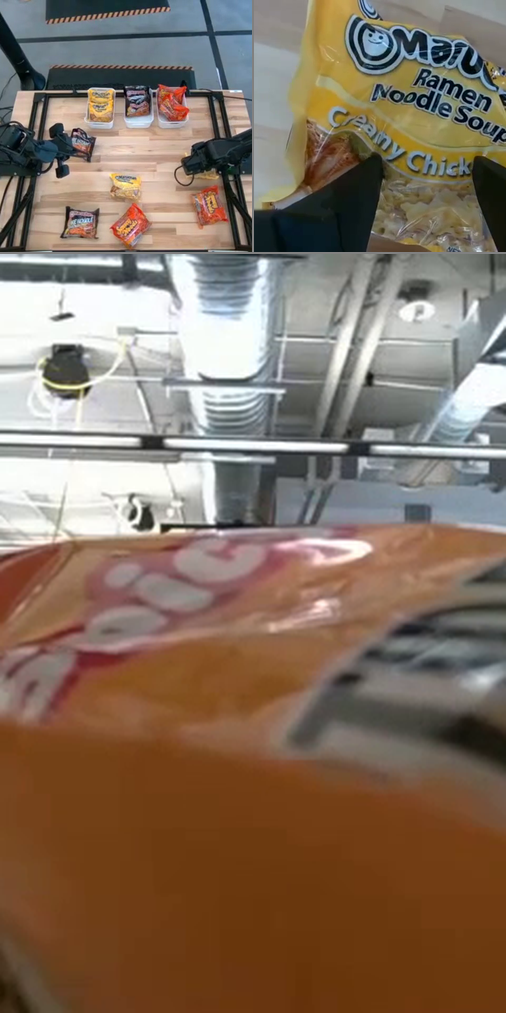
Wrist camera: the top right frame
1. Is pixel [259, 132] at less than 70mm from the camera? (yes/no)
no
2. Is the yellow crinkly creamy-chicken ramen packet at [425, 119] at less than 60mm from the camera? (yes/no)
no
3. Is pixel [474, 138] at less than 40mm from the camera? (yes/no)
no
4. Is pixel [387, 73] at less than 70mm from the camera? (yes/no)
no
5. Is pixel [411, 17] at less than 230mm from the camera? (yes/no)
yes
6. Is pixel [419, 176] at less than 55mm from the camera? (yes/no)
no
